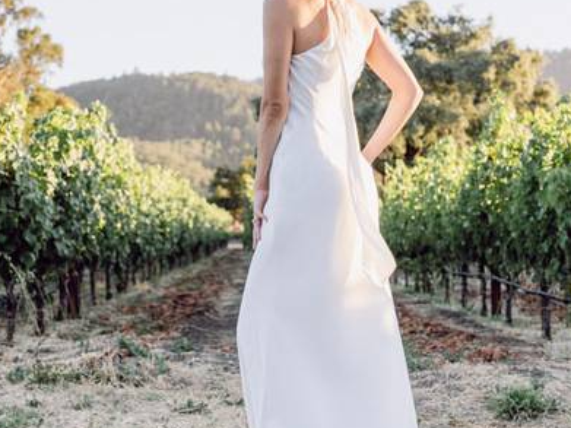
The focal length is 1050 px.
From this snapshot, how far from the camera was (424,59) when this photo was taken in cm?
4257

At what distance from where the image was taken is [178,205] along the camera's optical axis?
31.7 meters

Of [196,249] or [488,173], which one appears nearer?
[488,173]

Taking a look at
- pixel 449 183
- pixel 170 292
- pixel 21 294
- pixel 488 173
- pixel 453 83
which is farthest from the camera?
pixel 453 83

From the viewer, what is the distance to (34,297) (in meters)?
12.9

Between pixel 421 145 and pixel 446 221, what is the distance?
966 inches

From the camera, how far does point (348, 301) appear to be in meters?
3.85

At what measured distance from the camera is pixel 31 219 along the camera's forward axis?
1180 cm

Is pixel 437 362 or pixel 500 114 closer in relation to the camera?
pixel 437 362

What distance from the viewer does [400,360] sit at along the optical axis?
12.9 feet

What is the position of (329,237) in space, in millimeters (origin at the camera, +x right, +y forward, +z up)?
(155, 3817, -82)

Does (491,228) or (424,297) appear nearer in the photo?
(491,228)

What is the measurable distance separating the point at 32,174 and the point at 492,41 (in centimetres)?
3483

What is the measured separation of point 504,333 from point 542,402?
6861mm

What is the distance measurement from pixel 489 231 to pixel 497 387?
8.99m

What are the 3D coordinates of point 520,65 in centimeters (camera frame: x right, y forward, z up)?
(949, 4318, 606)

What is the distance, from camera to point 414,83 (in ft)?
13.7

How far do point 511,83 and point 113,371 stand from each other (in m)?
37.5

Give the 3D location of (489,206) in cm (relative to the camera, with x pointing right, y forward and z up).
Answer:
(283, 1490, 11)

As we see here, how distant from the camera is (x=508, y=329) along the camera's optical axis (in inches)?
523

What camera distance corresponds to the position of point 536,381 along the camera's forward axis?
21.7 ft

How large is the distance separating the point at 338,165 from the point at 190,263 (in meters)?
39.9

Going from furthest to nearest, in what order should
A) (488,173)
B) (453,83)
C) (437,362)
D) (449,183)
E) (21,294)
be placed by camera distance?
(453,83) > (449,183) > (488,173) > (21,294) > (437,362)
